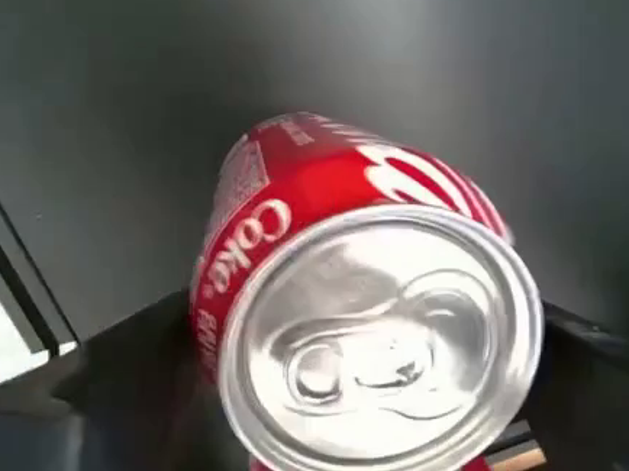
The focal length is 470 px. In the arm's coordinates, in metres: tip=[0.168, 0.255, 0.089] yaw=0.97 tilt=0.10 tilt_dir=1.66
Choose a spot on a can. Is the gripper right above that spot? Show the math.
Can: at (365, 306)
Going straight down, the gripper lands at: (350, 309)
Error right in the image ≈ -0.003 m
Error up in the image ≈ 0.017 m
Image right, in the arm's axes = (cos(yaw), sin(yaw)) = (cos(0.97), sin(0.97)) = (0.565, 0.825)
Image up, in the arm's axes = (-sin(yaw), cos(yaw)) = (-0.825, 0.565)
Move = error right × image right + error up × image up = -0.003 × (0.565, 0.825) + 0.017 × (-0.825, 0.565) = (-0.016, 0.007) m
Goal = tip + move = (0.168, 0.255) + (-0.016, 0.007) = (0.152, 0.262) m
Length of the move = √((-0.016)² + 0.007²) = 0.017 m
Lined up (within 0.02 m)? 0.017 < 0.02, so yes
